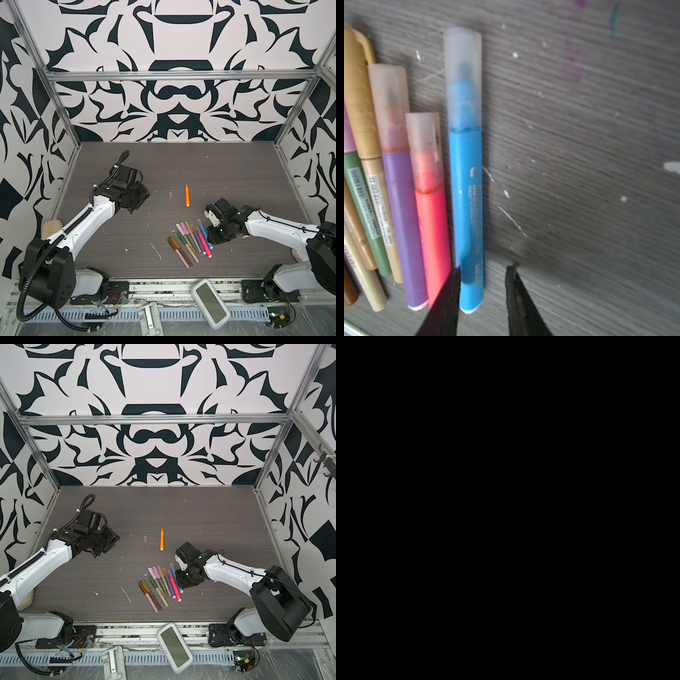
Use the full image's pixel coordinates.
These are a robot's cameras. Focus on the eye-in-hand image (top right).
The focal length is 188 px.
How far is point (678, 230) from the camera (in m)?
0.081
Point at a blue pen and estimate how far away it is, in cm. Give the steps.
Position in the image: (465, 189)
Edges: (462, 27), (465, 312)
Apparent span = sqrt((465 - 462)^2 + (312 - 27)^2) = 285 px
Physical span: about 13.1 cm
Distance = focal length * physical span / apparent span = 188 * 13.1 / 285 = 8.6 cm
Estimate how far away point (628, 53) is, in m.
0.069
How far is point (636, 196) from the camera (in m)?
0.081
